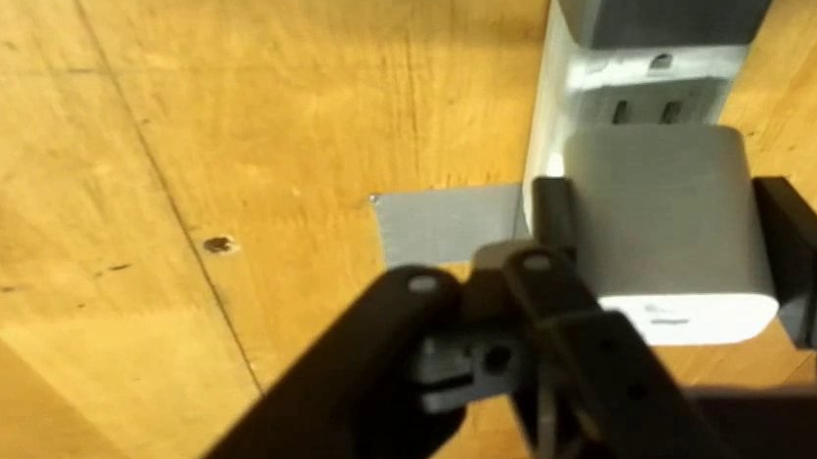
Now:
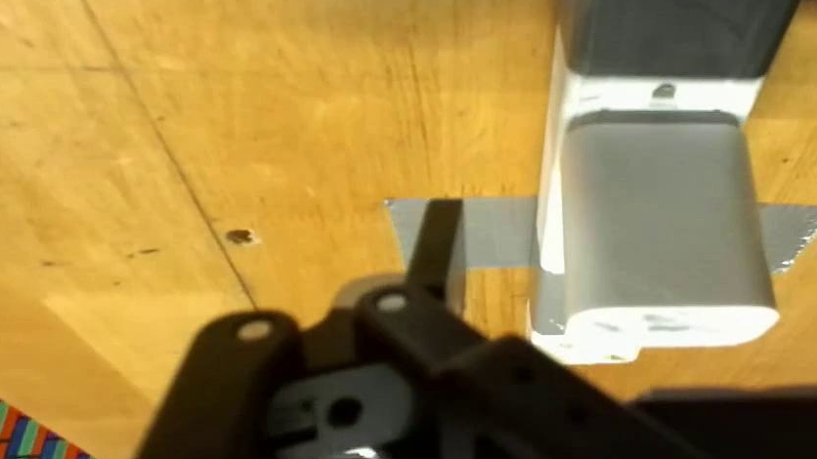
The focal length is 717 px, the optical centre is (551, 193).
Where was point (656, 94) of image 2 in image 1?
[653, 65]
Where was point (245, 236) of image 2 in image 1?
[223, 244]
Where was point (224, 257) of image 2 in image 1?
[199, 268]
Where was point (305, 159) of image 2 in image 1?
[293, 157]
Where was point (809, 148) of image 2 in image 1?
[774, 121]
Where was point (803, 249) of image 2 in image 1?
hidden
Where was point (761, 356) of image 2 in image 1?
hidden
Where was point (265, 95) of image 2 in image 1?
[257, 91]
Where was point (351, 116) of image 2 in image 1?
[343, 109]
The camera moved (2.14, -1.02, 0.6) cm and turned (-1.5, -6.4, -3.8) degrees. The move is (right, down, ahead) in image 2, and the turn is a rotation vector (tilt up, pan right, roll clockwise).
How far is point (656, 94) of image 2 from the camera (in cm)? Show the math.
In image 1: (653, 65)
Lens distortion: small
Without the rotation = (653, 65) rotated by (1.5, 6.4, 3.8) degrees = (746, 52)
Parallax in x = 746 − 656 = 90 px
Pixels from centre = 746 − 551 = 195 px
Depth = (focal length × move right − pixels from centre × move ahead) / parallax = (717 × 2.14 − 195 × 0.6) / 90 = (1534.38 − 117) / 90 = 1417.38 / 90 = 15.7 cm
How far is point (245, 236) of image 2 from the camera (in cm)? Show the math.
In image 1: (223, 244)
Lens distortion: small
Without the rotation = (223, 244) rotated by (1.5, 6.4, 3.8) degrees = (314, 205)
Parallax in x = 314 − 245 = 69 px
Pixels from centre = 314 − 551 = -237 px
Depth = (focal length × move right − pixels from centre × move ahead) / parallax = (717 × 2.14 − (-237) × 0.6) / 69 = (1534.38 − (-142.2)) / 69 = 1676.58 / 69 = 24.3 cm
